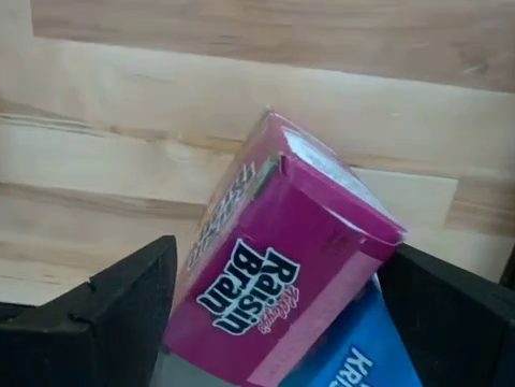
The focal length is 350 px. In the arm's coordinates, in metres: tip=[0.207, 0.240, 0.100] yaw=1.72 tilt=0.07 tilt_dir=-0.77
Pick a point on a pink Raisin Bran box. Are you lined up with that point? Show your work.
Pink Raisin Bran box: at (300, 234)
Where the gripper would land: (280, 253)
Error right in the image ≈ 0.004 m
Error up in the image ≈ 0.013 m
Image right, in the arm's axes = (cos(yaw), sin(yaw)) = (cos(1.72), sin(1.72)) = (-0.149, 0.989)
Image up, in the arm's axes = (-sin(yaw), cos(yaw)) = (-0.989, -0.149)
Move = error right · image right + error up · image up = 0.004 · (-0.149, 0.989) + 0.013 · (-0.989, -0.149) = (-0.013, 0.002) m
Goal = tip + move = (0.207, 0.240) + (-0.013, 0.002) = (0.194, 0.242) m
Distance to move = √((-0.013)² + 0.002²) = 0.013 m
Lined up (within 0.02 m)? 0.013 < 0.02, so yes
